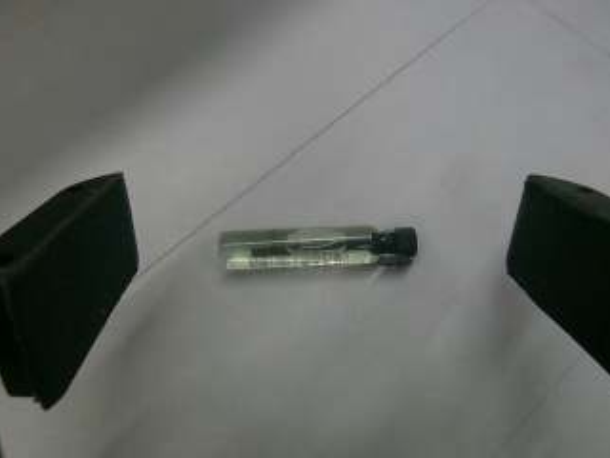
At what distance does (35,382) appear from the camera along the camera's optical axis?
2.49 inches

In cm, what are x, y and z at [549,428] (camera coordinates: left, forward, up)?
(-5.9, 10.1, -4.8)

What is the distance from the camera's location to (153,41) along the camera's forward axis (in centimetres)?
14.1

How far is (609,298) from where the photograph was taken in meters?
0.071

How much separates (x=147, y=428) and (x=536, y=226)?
100 mm

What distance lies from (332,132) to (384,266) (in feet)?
0.147

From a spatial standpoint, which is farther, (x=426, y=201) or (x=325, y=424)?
(x=426, y=201)

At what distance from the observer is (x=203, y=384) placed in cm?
10.3

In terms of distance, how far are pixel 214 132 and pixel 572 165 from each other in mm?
109

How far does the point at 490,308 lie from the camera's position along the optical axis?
0.363ft

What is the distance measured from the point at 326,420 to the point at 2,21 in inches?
6.73

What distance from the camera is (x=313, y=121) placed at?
13.0 centimetres

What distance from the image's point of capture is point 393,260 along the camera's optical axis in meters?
0.111

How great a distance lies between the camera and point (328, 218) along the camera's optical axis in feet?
0.391

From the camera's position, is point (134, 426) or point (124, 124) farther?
point (124, 124)

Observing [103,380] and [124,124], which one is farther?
[124,124]

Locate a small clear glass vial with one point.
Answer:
(317,250)

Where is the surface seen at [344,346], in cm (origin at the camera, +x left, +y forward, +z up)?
(-1.0, 10.7, -3.0)
